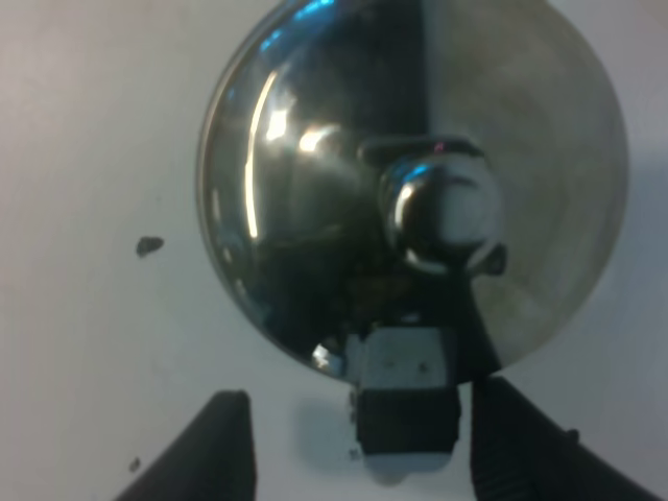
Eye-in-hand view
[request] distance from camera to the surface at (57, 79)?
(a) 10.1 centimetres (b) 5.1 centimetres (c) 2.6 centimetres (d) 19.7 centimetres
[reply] d
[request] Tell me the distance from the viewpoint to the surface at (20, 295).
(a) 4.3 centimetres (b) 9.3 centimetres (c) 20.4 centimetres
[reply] c
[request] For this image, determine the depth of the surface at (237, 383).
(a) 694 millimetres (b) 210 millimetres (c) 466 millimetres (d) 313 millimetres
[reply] b
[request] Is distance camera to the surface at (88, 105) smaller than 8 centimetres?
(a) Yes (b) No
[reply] b
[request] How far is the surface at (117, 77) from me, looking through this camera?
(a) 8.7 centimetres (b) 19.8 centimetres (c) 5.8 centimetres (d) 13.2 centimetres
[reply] b
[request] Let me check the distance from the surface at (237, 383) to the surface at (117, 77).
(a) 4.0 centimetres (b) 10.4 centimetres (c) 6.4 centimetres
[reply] b
